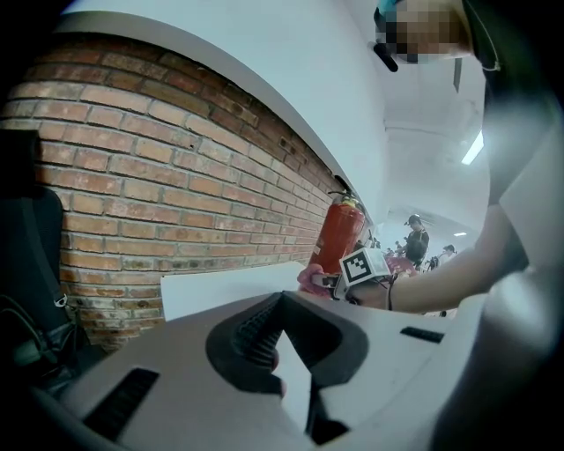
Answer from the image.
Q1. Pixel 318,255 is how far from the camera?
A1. About 439mm

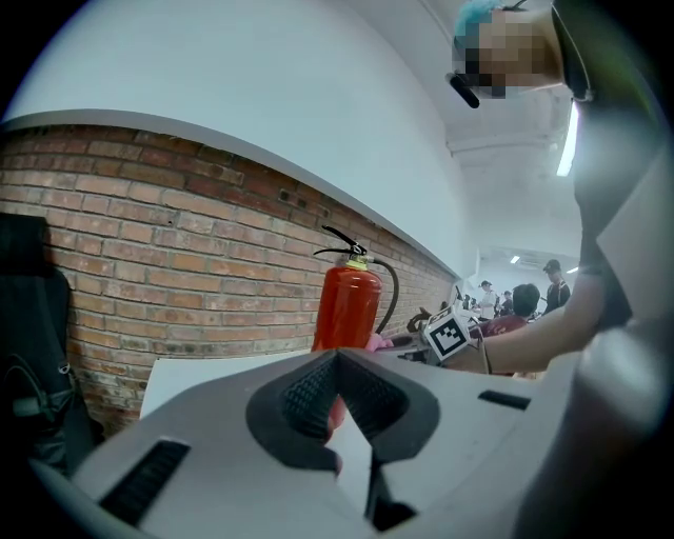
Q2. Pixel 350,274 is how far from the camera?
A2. About 322mm

